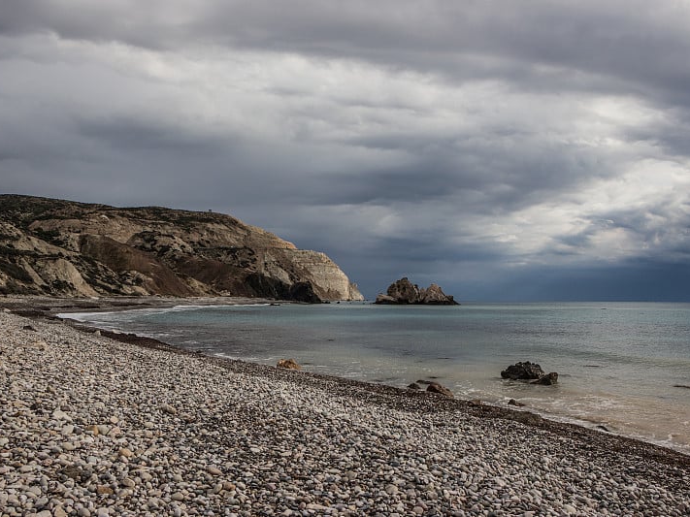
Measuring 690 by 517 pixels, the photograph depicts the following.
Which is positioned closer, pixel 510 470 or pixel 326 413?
pixel 510 470

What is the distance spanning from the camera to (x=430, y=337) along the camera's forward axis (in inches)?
2354

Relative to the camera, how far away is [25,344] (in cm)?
2207

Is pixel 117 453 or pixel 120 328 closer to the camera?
pixel 117 453

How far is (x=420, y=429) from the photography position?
1412cm

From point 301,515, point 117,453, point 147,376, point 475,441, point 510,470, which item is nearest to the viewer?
point 301,515

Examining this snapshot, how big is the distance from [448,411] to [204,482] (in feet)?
38.2

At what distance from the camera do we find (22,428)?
9.66 metres

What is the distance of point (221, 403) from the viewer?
14.2m

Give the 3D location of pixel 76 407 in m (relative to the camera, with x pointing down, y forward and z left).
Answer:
(3.45, 11.72, 6.19)

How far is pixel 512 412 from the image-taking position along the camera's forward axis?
1921 centimetres

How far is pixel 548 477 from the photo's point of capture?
10.8 metres

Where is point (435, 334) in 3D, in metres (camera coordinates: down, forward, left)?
(9.91, 64.72, -11.78)

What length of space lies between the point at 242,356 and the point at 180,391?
71.5ft

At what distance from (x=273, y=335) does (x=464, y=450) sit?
46.4 metres

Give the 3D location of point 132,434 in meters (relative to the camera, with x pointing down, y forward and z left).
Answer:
(3.70, 10.64, 4.45)

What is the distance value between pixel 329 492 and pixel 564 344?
5043 centimetres

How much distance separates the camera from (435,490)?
30.0 feet

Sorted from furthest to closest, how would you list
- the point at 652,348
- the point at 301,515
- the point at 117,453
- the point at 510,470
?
the point at 652,348 > the point at 510,470 > the point at 117,453 > the point at 301,515

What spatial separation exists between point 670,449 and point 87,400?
1708cm

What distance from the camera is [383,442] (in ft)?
38.7

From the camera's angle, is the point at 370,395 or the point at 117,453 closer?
the point at 117,453

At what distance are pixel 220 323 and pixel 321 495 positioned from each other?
67.5m
